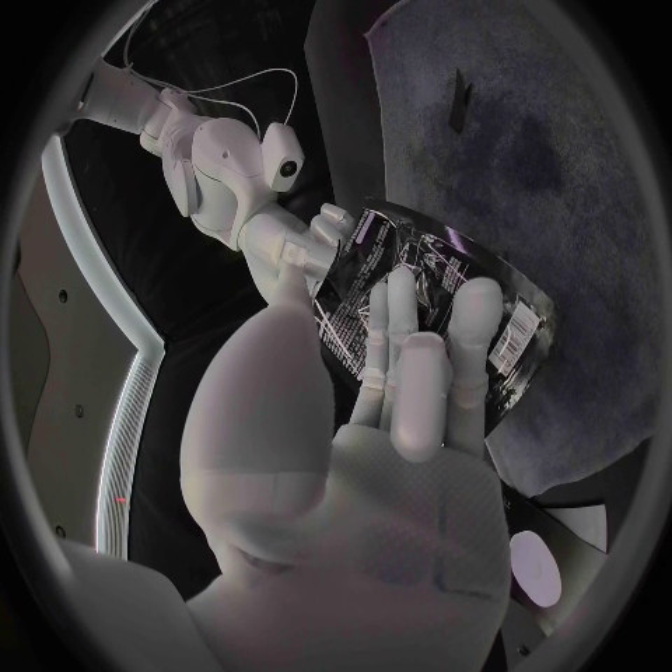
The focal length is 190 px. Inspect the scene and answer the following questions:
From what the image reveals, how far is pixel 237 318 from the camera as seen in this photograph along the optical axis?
112.1 centimetres

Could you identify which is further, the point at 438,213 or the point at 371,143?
the point at 371,143

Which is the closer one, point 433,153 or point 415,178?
point 433,153

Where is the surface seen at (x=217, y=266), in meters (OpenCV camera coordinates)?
(-0.739, -0.344, 1.004)

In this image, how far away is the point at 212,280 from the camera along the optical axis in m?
1.030

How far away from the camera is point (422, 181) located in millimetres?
153

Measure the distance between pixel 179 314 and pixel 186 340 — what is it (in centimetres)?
15.6

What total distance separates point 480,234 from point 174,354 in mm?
1547

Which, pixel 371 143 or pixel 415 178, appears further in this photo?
pixel 371 143

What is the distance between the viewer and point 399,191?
199 millimetres

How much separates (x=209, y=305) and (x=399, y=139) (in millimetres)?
1324

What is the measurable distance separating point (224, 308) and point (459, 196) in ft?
4.384

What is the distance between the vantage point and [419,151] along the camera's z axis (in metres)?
0.137

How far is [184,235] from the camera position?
2.710ft

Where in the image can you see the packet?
[422, 259]

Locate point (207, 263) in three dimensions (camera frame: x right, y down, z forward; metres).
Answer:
(-0.791, -0.354, 0.968)

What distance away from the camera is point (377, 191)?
26.4cm

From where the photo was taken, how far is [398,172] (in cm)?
18.6
